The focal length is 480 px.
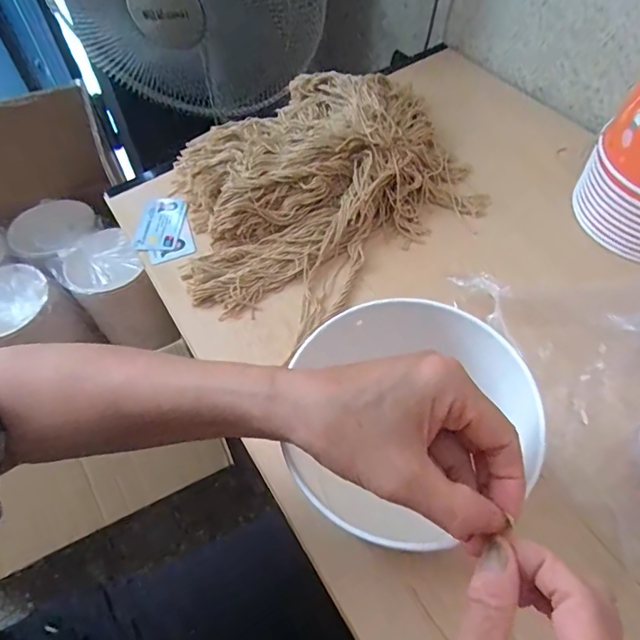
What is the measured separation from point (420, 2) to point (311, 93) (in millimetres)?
308

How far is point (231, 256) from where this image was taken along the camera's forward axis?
546 millimetres

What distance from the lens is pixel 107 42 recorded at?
838 mm

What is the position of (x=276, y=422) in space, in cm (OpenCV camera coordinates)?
(-2.2, 5.1, 23.7)

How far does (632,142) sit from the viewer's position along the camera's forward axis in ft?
1.499

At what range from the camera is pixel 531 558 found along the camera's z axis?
22.7 cm

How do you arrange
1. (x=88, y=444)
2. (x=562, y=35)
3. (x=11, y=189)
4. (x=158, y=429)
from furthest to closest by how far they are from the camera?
(x=11, y=189)
(x=562, y=35)
(x=88, y=444)
(x=158, y=429)

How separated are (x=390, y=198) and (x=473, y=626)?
446mm

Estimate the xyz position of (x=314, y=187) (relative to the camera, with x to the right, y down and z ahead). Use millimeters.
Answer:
(-6, -154, 554)

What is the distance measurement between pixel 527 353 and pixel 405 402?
27.0cm

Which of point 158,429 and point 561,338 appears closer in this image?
point 158,429

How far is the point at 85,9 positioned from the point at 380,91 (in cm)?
55.5

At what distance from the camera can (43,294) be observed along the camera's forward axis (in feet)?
2.976

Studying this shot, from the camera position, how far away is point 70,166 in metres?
0.995

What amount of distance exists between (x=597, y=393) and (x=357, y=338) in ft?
0.795

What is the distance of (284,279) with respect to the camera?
1.722 feet

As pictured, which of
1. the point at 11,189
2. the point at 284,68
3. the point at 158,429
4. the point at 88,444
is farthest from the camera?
the point at 11,189

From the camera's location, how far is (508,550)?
22.9 cm

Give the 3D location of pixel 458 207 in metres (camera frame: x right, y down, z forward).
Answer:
(0.168, -0.137, 0.577)

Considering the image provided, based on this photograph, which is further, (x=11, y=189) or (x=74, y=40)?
(x=11, y=189)

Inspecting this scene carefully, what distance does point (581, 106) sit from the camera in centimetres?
65.9

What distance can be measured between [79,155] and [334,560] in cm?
93.4

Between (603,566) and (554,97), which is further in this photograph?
(554,97)
